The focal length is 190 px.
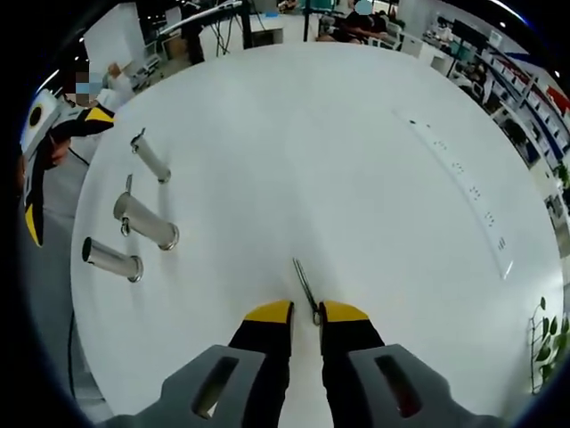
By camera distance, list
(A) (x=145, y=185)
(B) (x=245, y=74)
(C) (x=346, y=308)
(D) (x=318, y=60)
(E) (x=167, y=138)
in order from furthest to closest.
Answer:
(D) (x=318, y=60) → (B) (x=245, y=74) → (E) (x=167, y=138) → (A) (x=145, y=185) → (C) (x=346, y=308)

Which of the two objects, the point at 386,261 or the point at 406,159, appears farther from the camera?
the point at 406,159

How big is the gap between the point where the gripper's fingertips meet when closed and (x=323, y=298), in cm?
1.6

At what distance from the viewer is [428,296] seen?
0.123 metres

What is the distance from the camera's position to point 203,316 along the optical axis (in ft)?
0.384

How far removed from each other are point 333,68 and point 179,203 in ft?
1.222

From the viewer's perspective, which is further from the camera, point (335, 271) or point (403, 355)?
point (335, 271)

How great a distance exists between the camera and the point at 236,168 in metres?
0.173

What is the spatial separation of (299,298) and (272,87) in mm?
289

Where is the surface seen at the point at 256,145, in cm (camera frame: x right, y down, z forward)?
(-4.3, -7.6, 18.6)

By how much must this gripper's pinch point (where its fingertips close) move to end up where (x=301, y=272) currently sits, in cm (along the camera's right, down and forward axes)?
(-0.1, -2.2, 0.8)

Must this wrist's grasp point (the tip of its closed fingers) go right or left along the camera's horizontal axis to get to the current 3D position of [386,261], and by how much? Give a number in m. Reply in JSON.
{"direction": "right", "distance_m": 0.069}

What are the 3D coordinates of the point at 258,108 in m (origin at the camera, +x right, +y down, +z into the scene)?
(-0.050, -0.145, 0.217)

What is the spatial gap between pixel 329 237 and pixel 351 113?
17.4 cm

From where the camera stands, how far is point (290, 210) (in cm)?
15.4

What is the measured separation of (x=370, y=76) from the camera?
28.6cm

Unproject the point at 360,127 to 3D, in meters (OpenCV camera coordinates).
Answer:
(0.078, -0.111, 0.204)

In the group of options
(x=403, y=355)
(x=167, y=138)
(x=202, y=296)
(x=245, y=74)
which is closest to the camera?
(x=403, y=355)

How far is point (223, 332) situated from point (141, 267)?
102 millimetres

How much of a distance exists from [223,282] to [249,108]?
0.215m

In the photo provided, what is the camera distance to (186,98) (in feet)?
0.810

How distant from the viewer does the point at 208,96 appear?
0.241 metres

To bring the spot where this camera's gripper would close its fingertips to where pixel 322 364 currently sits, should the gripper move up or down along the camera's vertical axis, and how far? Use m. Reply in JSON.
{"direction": "down", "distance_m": 0.044}

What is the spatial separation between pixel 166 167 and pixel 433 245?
29.4 centimetres

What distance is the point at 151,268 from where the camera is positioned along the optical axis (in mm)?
129

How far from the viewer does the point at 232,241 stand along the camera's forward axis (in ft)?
0.469

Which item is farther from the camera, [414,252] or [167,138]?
[167,138]
